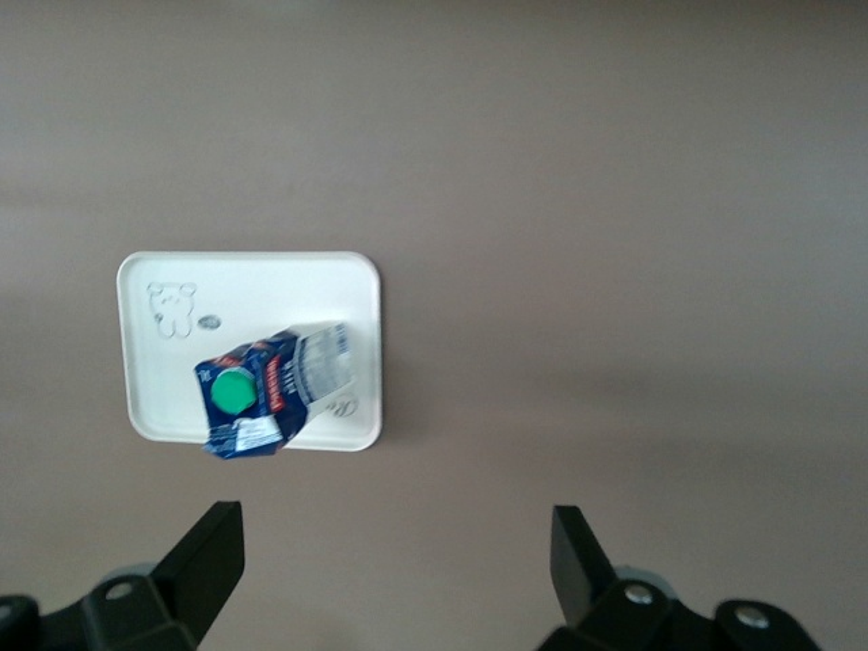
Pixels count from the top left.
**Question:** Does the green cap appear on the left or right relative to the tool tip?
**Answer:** left

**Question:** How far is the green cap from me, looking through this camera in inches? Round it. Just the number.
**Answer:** 16

